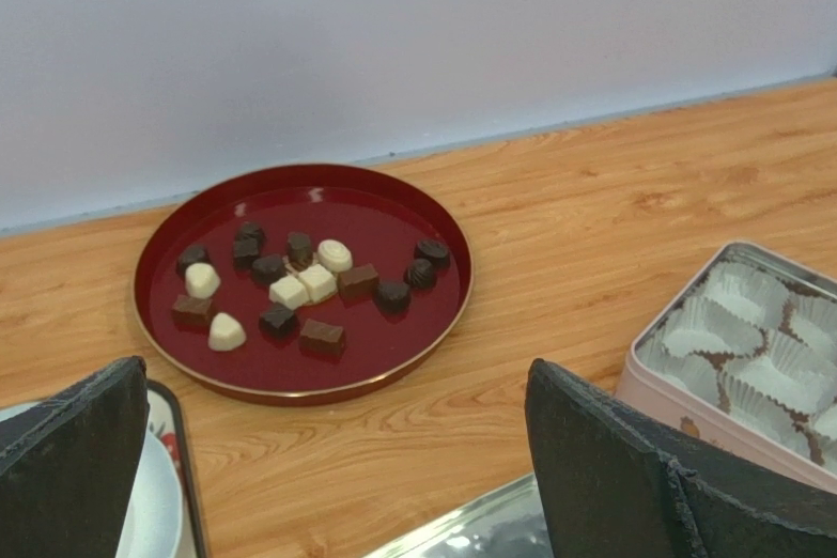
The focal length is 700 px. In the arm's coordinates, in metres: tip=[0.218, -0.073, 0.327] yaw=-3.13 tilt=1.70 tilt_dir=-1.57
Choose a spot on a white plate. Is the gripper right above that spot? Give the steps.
White plate: pixel (146, 543)
Going straight down, the gripper lands: below the image
Offset right in the image ≈ -0.131 m
Offset up in the image ≈ 0.110 m
Image right, in the arm's axes = (cos(yaw), sin(yaw)) = (cos(-3.13), sin(-3.13)) = (-1.000, -0.012)
Image up, in the arm's axes = (-sin(yaw), cos(yaw)) = (0.012, -1.000)
Move = offset right × image right + offset up × image up = -0.131 × (-1.000, -0.012) + 0.110 × (0.012, -1.000) = (0.132, -0.108) m
Target = tip + move = (0.218, -0.073) + (0.132, -0.108) = (0.350, -0.181) m
Length of the move = √(0.132² + (-0.108)²) = 0.171 m
Lined up (within 0.02 m)? 0.171 ≥ 0.02, so no
